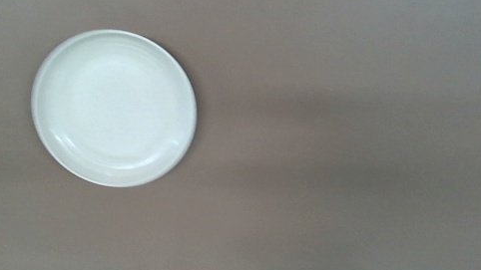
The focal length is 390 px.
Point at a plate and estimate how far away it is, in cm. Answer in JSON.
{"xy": [114, 100], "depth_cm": 49.0}
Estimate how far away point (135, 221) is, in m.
0.558
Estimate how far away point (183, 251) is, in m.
0.576
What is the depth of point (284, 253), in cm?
58.0
